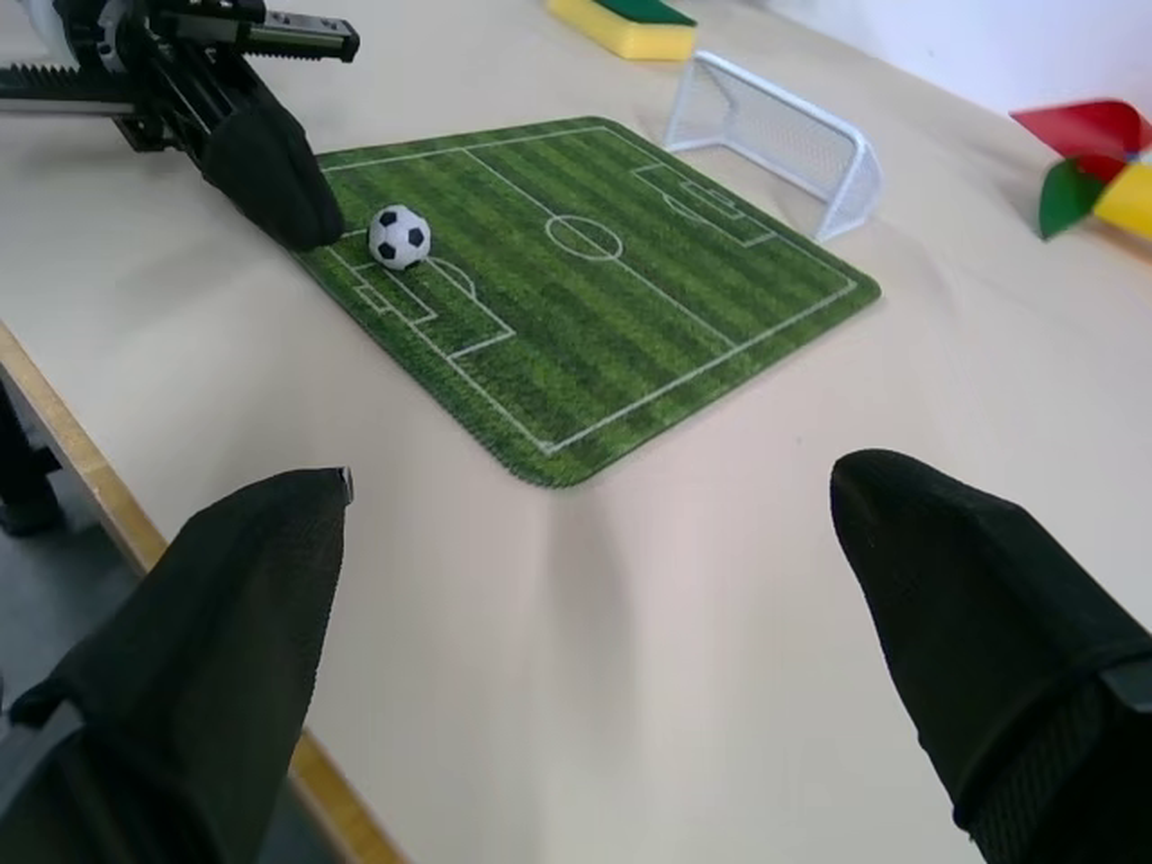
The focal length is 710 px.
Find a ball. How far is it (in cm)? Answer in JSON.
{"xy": [402, 234], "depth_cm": 24.8}
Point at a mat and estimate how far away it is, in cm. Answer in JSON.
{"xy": [630, 305], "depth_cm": 27.9}
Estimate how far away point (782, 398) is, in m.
0.256
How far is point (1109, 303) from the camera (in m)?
0.393
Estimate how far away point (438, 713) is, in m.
0.152
